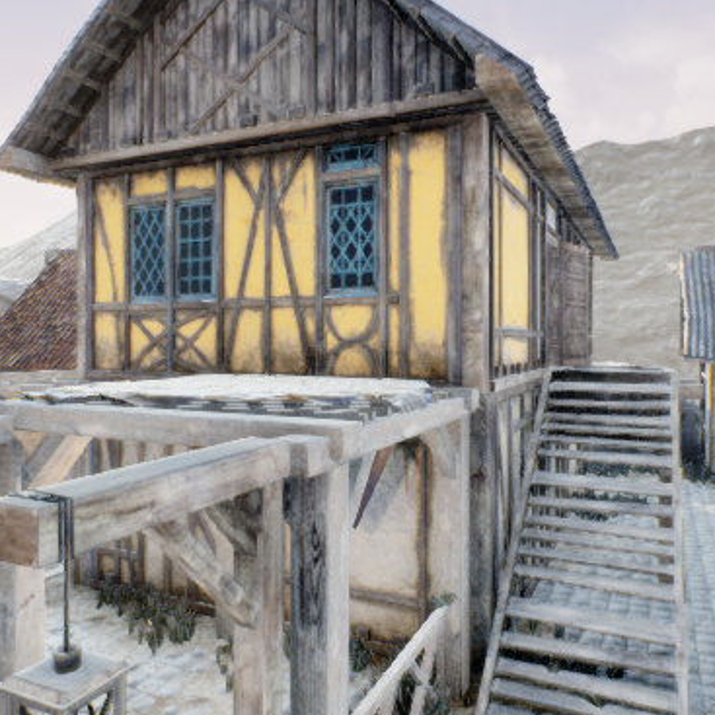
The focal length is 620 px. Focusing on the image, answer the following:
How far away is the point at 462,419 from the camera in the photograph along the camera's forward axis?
6.20m

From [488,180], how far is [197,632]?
6.29m

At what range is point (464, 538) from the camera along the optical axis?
20.7 ft

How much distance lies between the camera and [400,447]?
692 centimetres

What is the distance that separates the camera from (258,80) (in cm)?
727

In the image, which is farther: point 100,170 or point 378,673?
point 100,170

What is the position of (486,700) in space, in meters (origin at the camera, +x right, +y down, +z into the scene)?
(1.21, 3.20, 5.93)

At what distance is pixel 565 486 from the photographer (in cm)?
763

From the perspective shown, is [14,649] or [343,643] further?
[14,649]

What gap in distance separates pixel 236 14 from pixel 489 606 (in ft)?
24.0

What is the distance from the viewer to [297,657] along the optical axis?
3820 mm

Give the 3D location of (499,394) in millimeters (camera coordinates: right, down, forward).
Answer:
(1566, 389, 6808)

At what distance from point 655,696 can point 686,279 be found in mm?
13695

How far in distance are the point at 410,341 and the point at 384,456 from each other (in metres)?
1.27

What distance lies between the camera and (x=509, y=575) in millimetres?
6881

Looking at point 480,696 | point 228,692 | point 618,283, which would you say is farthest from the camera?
point 618,283

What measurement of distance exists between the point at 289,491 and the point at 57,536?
1899 millimetres

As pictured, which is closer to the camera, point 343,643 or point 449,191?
point 343,643

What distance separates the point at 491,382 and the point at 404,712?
10.8 ft

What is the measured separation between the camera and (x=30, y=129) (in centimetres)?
820

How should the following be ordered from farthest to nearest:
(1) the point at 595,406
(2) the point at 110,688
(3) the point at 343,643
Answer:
(1) the point at 595,406 → (3) the point at 343,643 → (2) the point at 110,688

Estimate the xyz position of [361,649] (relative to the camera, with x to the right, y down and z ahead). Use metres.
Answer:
(0.05, 3.22, 7.01)

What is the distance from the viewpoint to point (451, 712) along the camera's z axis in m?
6.02
